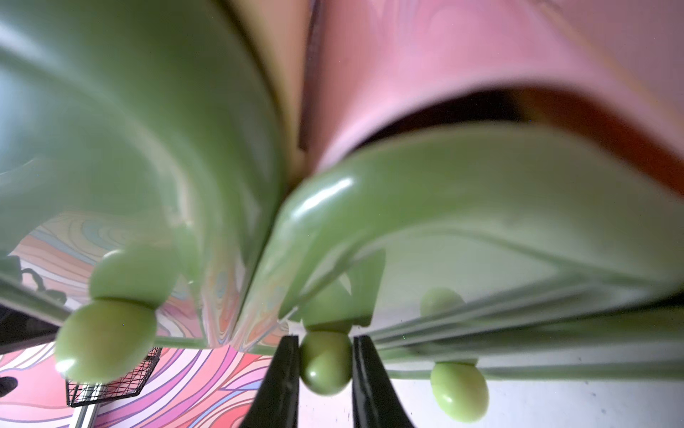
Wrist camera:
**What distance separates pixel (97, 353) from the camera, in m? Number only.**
0.070

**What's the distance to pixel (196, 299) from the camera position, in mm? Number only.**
87

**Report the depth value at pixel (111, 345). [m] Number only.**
0.072

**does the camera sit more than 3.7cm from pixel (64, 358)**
Yep

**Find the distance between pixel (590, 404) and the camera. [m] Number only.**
0.100

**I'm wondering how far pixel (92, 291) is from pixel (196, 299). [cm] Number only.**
3.6

